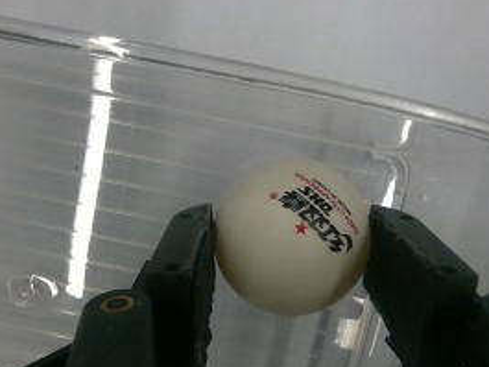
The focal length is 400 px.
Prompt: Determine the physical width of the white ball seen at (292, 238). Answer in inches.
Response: 1.3 inches, roughly.

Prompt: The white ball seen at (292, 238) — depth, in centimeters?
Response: 8.1 centimeters or so.

